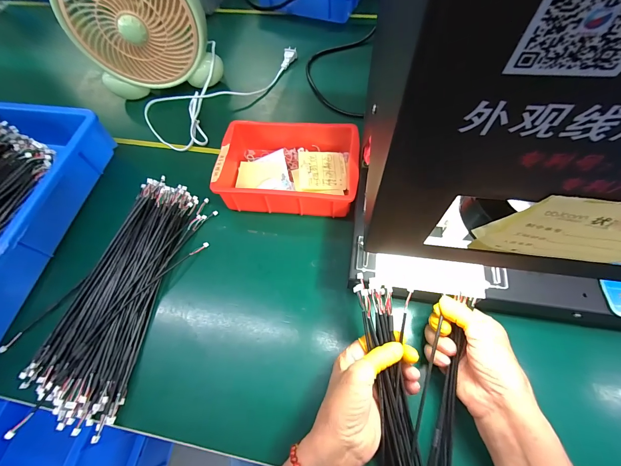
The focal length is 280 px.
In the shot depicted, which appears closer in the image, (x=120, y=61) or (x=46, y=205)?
(x=46, y=205)

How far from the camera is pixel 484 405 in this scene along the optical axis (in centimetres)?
24.7

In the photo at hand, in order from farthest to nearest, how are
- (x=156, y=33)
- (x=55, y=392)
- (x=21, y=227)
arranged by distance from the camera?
(x=156, y=33)
(x=21, y=227)
(x=55, y=392)

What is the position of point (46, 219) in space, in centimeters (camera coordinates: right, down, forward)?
(-37.4, -2.0, 39.8)

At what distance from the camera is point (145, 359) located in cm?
35.0

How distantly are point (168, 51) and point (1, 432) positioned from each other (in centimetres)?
105.8

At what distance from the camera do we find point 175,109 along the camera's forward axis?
55.0 centimetres

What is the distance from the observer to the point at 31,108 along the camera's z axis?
41.6 centimetres

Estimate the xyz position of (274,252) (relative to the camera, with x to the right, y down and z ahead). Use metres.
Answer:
(-0.051, 0.027, 0.397)

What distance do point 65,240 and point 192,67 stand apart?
366 mm

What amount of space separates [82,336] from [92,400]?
0.077m

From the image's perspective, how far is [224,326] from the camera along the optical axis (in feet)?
1.170

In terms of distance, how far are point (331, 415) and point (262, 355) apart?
0.397ft

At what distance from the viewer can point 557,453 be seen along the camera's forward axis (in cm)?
22.2

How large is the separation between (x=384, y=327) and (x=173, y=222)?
32.9 cm

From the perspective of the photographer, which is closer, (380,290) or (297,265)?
(380,290)

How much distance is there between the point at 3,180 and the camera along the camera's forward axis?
0.388 metres

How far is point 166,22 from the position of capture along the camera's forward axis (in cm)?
44.9

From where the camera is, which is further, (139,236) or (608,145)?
(139,236)

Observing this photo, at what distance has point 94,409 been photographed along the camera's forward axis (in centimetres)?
31.2

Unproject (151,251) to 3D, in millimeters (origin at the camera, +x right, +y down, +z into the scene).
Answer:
(-226, 26, 398)

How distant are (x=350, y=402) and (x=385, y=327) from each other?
7.7 cm

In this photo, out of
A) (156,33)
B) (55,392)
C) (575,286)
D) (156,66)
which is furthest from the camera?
(156,66)
